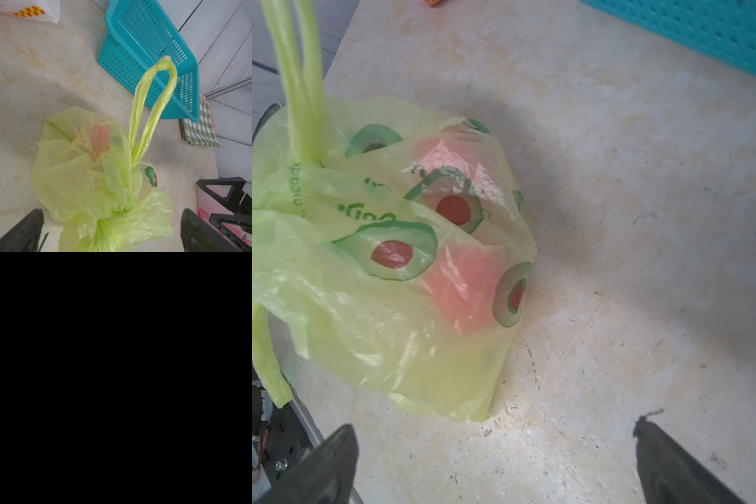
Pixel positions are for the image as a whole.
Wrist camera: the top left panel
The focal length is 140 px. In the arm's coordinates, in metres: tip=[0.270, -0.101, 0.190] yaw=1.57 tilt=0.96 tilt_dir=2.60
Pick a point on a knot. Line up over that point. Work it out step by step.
Knot: at (121, 212)
Where the gripper would land: (43, 194)
Error right in the picture ≈ 0.039 m
Error up in the picture ≈ -0.009 m
Picture right, in the arm's axes = (cos(yaw), sin(yaw)) = (cos(1.57), sin(1.57)) = (0.001, 1.000)
Picture up, in the arm's axes = (-sin(yaw), cos(yaw)) = (-1.000, 0.001)
Move = error right · picture right + error up · picture up = 0.039 · (0.001, 1.000) + (-0.009) · (-1.000, 0.001) = (0.009, 0.039) m
Goal = tip + move = (0.270, -0.101) + (0.009, 0.039) = (0.279, -0.062) m
Distance to move = √(0.009² + 0.039²) = 0.040 m
Already lined up (within 0.02 m)? 0.040 ≥ 0.02, so no
